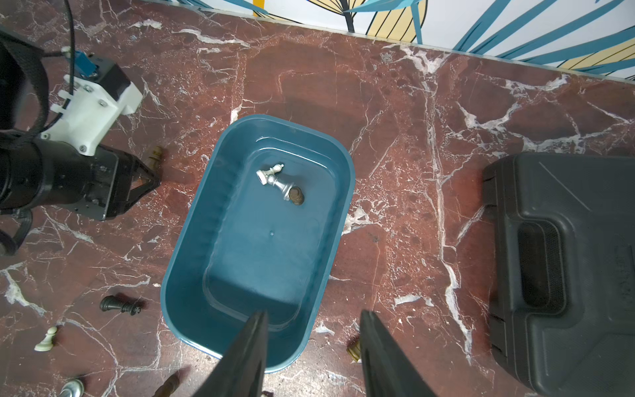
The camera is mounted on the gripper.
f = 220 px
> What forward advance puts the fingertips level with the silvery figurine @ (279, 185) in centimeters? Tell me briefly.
22.1 centimetres.
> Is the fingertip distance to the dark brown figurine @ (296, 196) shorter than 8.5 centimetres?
No
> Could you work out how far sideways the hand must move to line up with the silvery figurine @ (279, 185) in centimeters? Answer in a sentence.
My estimate is 4.7 centimetres to the left.
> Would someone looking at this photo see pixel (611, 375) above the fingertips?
No.
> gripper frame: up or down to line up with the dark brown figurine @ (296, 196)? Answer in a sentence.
In the gripper frame, pointing straight at the dark brown figurine @ (296, 196) requires the gripper to move down.
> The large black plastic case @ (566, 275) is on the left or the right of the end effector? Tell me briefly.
Right for the large black plastic case @ (566, 275).
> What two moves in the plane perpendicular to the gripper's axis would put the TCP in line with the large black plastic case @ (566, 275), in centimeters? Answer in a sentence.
The gripper should go 26.2 centimetres to the right and 8.3 centimetres down.
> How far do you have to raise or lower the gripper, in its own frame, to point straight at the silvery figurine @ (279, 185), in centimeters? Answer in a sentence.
The up/down offset of the silvery figurine @ (279, 185) from the tool axis, in the gripper's own frame, is 4.0 centimetres down.
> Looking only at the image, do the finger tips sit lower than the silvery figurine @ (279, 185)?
Yes.
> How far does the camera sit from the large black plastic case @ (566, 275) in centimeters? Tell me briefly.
23.0 centimetres or so.
